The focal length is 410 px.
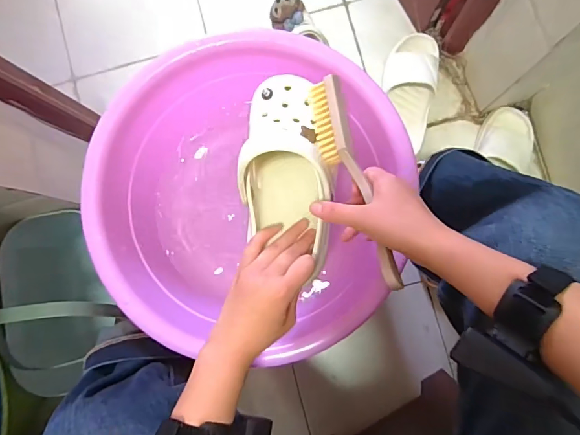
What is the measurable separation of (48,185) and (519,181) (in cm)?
65.2

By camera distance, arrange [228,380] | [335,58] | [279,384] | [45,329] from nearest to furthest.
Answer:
1. [228,380]
2. [335,58]
3. [45,329]
4. [279,384]

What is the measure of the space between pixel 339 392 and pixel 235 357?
1.690 feet

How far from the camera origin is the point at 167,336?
1.693 feet

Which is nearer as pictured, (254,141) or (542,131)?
(254,141)

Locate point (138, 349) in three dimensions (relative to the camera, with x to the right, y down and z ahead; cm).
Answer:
(-18.9, 16.6, 52.1)

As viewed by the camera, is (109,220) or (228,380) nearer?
(228,380)

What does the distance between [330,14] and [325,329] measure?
67.2 centimetres

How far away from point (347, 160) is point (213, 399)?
259mm

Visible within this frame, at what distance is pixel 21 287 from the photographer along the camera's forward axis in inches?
27.91

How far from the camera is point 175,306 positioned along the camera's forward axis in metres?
0.549

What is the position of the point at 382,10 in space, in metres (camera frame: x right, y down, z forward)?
(0.194, -0.433, 0.848)

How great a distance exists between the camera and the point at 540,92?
2.505 feet

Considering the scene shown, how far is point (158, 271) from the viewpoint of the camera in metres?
0.620

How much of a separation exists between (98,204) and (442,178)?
0.470 m

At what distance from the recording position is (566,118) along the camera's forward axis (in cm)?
73.4

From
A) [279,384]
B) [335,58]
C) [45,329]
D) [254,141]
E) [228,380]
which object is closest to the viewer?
[228,380]

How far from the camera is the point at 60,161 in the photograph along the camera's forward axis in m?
0.655

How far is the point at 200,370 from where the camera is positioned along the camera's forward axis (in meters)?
0.377

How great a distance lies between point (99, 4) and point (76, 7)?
0.051 m

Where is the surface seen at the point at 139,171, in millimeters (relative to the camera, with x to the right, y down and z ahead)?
(-214, -65, 591)

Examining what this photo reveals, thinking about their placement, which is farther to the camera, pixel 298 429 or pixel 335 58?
pixel 298 429

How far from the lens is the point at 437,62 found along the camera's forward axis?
2.663ft
